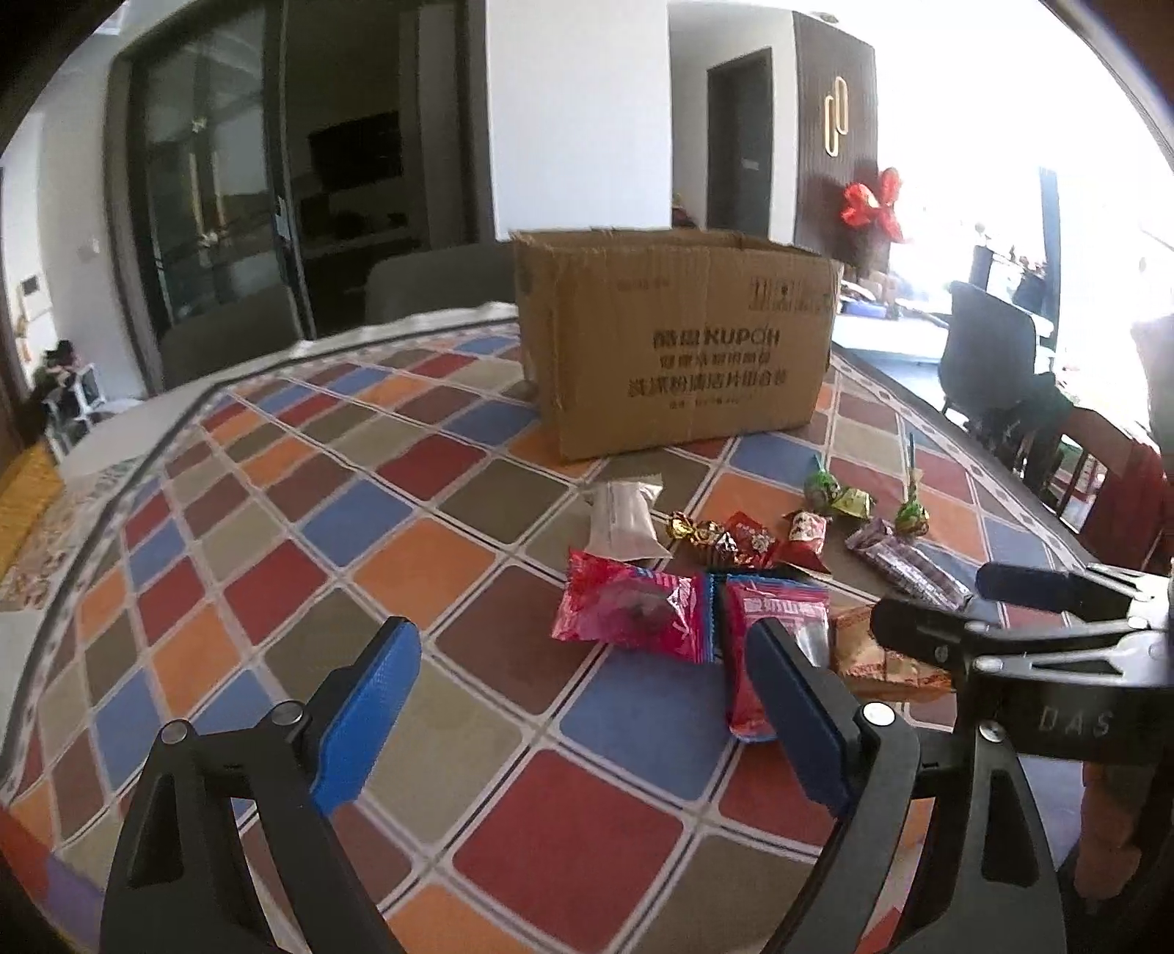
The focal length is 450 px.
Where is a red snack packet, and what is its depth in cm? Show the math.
Position in the image: (617, 604)
Edge pixels: (563, 594), (709, 618)
Size in the image = sqrt((709 - 563)^2 + (618 - 594)^2) = 148 px
Actual size: about 6.8 cm
Depth = focal length * actual size / size in the image = 450 * 6.8 / 148 = 20.7 cm
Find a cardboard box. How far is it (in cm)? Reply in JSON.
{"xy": [674, 336], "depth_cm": 27.6}
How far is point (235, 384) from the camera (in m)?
0.545
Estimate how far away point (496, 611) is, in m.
0.224
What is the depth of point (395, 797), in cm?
14.5
